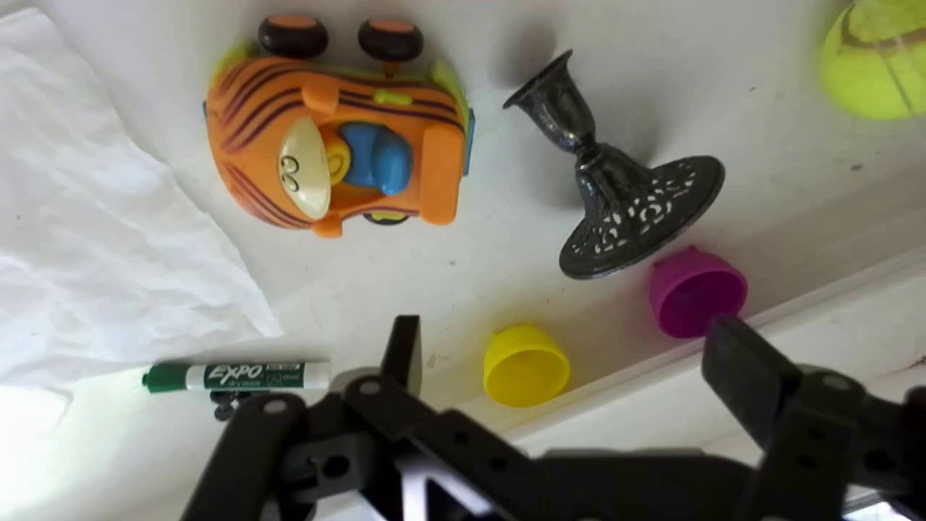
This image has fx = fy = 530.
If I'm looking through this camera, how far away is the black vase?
approximately 10.1 in
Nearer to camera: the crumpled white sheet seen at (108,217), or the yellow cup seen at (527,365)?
the crumpled white sheet
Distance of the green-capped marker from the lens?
approximately 14.3 in
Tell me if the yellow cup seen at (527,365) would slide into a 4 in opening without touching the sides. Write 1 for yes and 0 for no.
1
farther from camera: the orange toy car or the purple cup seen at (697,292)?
the purple cup
